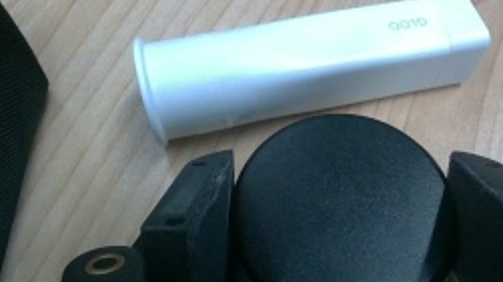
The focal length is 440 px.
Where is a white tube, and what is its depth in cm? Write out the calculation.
Location: (311, 61)
Endpoints: (140, 91), (489, 40)
Size in the image = √((489 - 140)² + (91 - 40)²) = 353 px
Real size ≈ 8.8 cm
Depth = focal length × real size / size in the image = 440 × 8.8 / 353 = 11.0 cm
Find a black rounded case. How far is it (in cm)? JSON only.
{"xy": [337, 233], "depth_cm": 8.5}
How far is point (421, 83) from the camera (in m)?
0.120
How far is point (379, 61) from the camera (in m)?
0.110
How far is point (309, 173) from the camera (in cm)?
9.0
